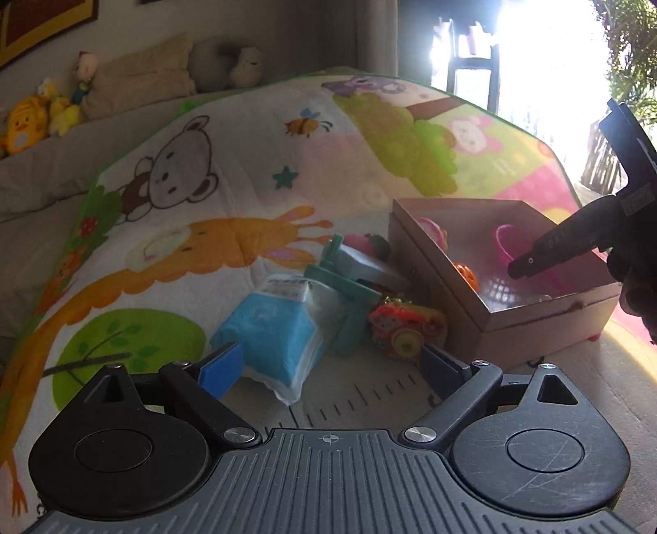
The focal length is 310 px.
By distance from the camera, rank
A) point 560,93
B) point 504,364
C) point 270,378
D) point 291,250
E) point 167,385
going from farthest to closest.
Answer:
point 560,93, point 291,250, point 504,364, point 270,378, point 167,385

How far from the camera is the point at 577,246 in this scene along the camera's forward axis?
15.9cm

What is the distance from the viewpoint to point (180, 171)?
55.6cm

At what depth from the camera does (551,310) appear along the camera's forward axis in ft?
0.608

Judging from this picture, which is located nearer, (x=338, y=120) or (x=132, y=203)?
(x=338, y=120)

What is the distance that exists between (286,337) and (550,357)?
232 millimetres

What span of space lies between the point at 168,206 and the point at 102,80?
34.71 inches

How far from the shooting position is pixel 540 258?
7.95 inches

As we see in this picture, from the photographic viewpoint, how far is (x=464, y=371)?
9.9 cm

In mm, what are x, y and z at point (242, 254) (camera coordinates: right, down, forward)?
(-104, -20, 363)

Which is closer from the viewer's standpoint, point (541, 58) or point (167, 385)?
point (167, 385)

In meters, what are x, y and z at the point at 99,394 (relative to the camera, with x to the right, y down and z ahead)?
(-0.072, 0.039, 0.071)

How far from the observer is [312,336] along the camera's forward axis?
211 mm

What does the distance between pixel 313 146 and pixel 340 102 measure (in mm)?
114

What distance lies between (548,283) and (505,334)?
0.562 feet

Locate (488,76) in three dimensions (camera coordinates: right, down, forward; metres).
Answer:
(1.498, -1.828, 2.156)

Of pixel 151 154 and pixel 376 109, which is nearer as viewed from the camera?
pixel 376 109

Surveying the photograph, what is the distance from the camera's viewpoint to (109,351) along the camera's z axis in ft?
0.727

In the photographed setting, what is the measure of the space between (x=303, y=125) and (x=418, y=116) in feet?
0.696

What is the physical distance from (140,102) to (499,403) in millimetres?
1256

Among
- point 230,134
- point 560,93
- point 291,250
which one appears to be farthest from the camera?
point 560,93

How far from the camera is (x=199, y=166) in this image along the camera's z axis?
0.546 metres

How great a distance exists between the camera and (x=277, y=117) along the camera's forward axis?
52.2cm
